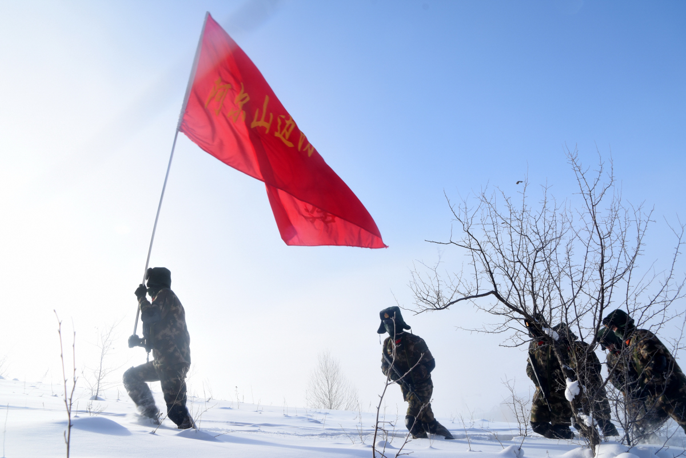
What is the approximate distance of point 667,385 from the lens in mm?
5219

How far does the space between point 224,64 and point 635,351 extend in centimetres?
629

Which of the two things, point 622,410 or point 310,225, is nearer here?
point 622,410

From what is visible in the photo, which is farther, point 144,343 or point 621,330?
point 621,330

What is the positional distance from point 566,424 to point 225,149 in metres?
5.65

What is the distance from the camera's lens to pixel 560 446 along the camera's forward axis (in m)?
4.58

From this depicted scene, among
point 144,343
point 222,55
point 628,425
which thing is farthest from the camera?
point 222,55

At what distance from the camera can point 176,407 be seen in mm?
4258

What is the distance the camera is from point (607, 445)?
3.34 m

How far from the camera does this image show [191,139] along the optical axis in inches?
181

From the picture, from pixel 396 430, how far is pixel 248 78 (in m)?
5.42

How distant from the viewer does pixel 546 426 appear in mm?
5699

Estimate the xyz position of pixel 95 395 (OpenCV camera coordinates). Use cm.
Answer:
(-480, 323, 810)

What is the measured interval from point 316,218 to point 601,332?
3433 millimetres

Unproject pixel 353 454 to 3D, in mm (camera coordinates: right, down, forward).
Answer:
(76, 1615, 2998)

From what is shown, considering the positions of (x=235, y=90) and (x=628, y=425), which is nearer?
(x=628, y=425)

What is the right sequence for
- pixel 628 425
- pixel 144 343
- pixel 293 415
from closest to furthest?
pixel 628 425 < pixel 144 343 < pixel 293 415

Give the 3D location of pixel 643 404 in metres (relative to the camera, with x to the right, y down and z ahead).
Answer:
(3.00, 1.75, 4.17)

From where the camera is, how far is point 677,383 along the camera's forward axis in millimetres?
5223

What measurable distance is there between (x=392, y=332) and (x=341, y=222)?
1694 millimetres

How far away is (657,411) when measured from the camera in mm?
5266

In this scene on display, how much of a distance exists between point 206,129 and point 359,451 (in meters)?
3.66

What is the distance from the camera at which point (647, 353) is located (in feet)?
16.9
